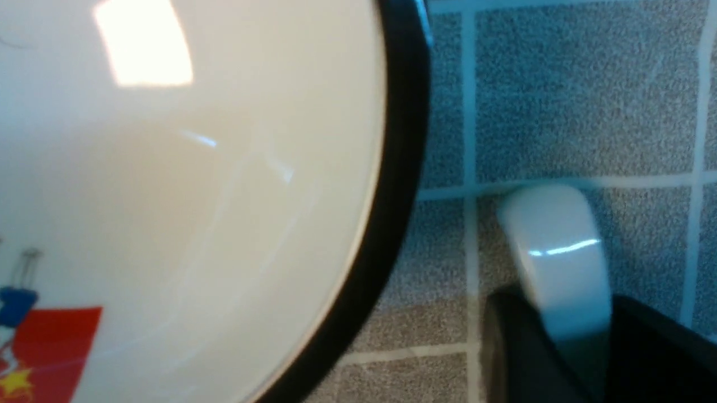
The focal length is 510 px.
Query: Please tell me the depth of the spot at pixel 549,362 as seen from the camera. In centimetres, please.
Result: Around 9.0 centimetres
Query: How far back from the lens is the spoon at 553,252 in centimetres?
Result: Around 9.7 centimetres
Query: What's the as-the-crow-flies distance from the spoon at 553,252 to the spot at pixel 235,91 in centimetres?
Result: Around 6.8 centimetres
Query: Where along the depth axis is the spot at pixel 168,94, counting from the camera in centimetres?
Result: Around 9.7 centimetres
